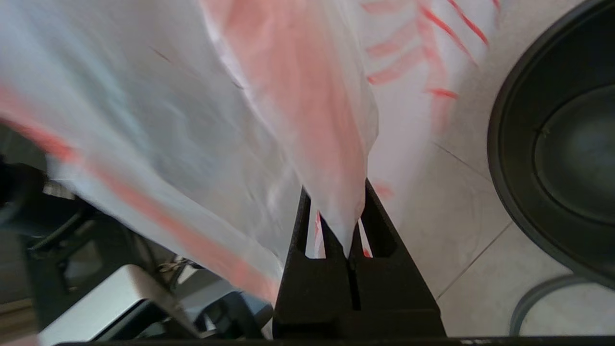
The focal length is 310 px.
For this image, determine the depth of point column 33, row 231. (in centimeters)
Approximately 42 centimeters.

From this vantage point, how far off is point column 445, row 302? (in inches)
22 inches, roughly.

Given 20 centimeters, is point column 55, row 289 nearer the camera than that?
no

